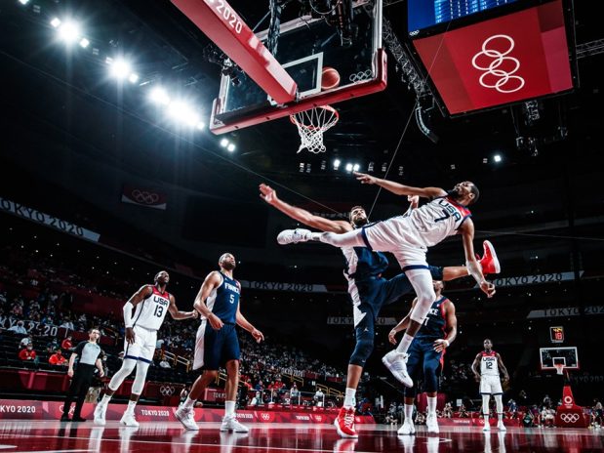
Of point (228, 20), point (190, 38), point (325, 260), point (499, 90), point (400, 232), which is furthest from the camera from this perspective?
point (325, 260)

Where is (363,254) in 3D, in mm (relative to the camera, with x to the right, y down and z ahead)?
(687, 311, 5340)

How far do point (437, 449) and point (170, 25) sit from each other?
13.6 metres

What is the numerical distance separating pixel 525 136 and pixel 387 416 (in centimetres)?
1202

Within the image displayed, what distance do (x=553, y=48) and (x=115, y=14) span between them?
11.4m

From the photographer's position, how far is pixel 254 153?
24.9m

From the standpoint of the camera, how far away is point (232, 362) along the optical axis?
18.0ft

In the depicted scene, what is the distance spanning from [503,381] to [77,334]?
1420 cm

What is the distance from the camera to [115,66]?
15.0 metres

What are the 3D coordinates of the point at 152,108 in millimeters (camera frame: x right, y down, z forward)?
(-6259, -4927, 19823)

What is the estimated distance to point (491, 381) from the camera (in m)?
9.84

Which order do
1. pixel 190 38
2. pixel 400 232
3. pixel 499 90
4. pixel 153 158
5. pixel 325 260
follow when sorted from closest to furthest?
pixel 400 232 → pixel 499 90 → pixel 190 38 → pixel 153 158 → pixel 325 260

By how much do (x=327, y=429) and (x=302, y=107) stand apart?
490 cm

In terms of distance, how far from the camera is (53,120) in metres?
23.3

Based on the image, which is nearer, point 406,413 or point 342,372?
point 406,413

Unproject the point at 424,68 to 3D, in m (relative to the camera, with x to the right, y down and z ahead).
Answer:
(2.11, -2.70, 8.22)

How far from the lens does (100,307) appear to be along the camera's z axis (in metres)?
23.4

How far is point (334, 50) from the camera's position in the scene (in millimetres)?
6957

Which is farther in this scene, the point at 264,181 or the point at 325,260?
the point at 325,260

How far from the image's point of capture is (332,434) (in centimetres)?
516

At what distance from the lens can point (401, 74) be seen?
598 inches

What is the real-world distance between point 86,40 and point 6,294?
10.3m
